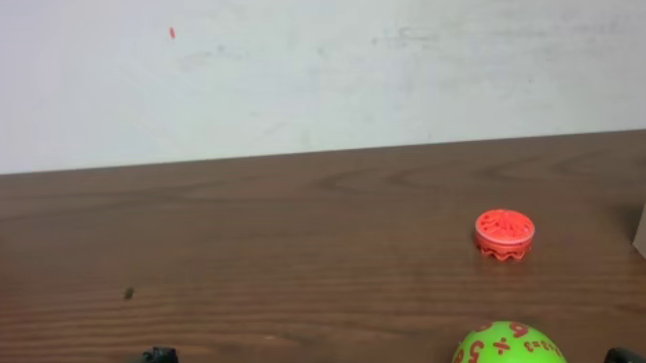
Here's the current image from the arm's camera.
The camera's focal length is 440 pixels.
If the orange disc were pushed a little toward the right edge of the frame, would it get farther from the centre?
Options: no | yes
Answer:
yes
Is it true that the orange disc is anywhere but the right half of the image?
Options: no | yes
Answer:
no
